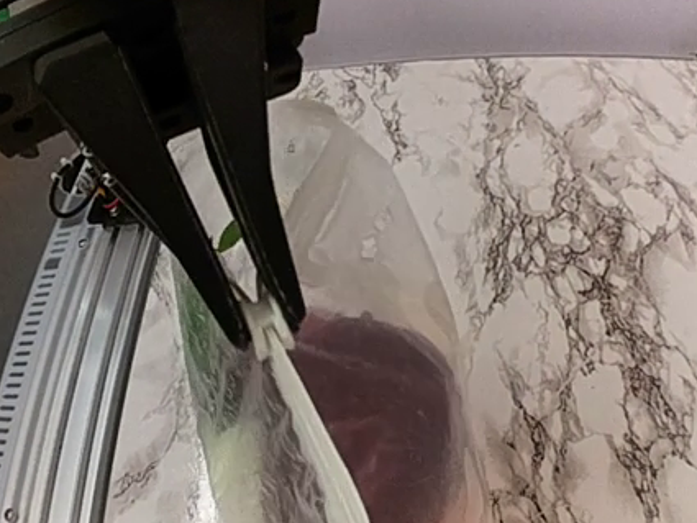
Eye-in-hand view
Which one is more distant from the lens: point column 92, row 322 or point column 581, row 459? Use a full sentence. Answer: In this photo, of point column 92, row 322 and point column 581, row 459, the more distant one is point column 92, row 322.
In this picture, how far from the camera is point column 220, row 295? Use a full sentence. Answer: From where the picture was taken, point column 220, row 295 is about 12.1 cm away.
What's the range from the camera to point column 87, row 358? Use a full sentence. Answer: From the viewpoint of this photo, point column 87, row 358 is 44.6 cm away.
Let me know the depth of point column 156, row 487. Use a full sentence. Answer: From where the picture was taken, point column 156, row 487 is about 36.9 cm away.
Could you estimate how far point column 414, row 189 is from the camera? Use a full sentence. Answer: In camera coordinates, point column 414, row 189 has a depth of 52.4 cm.
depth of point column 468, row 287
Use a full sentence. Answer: Looking through the camera, point column 468, row 287 is about 44.8 cm away.
